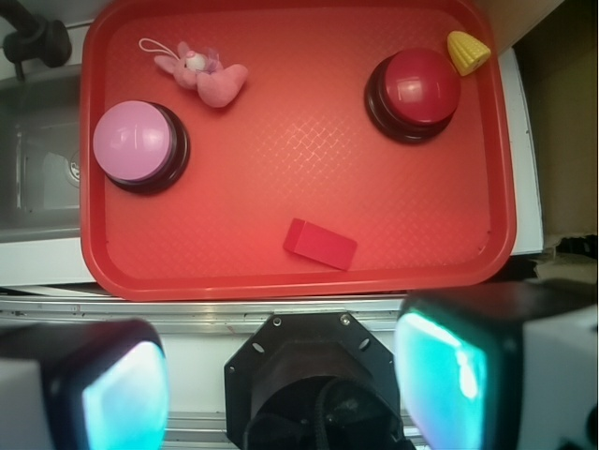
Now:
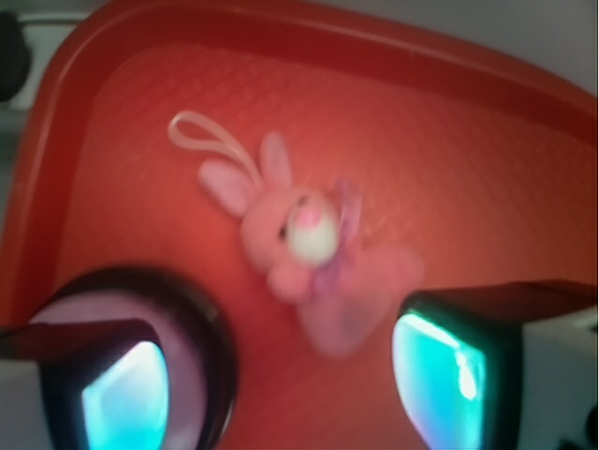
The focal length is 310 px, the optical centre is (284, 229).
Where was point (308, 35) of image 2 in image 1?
out of view
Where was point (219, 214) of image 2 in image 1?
[167, 78]
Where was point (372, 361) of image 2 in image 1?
[244, 121]
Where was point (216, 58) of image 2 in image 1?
[153, 19]
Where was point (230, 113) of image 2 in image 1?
[163, 39]
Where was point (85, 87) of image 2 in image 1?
[101, 44]
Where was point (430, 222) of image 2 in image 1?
[258, 59]
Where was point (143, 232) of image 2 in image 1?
[137, 94]
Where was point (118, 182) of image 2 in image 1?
[123, 78]
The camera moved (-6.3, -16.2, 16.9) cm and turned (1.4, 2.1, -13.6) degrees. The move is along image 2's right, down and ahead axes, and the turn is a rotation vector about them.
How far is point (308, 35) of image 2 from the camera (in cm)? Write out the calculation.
In image 1: out of view, so can't triangulate
Depth by eye ≈ 13.2 cm
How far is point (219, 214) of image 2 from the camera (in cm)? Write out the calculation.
In image 1: (167, 78)
Lens distortion: small
Corrected for the turn = (167, 78) rotated by (-1.4, -2.1, 13.6) degrees = (194, 61)
Parallax in y = 61 − 214 = -153 px
Pixels from centre = 61 − 229 = -168 px
Depth = (focal length × move down − pixels from centre × move ahead) ÷ parallax = (310 × (-16.2) − (-168) × 16.9) ÷ (-153) = (-5022 − (-2839.2)) ÷ (-153) = -2182.8 ÷ (-153) = 14.3 cm
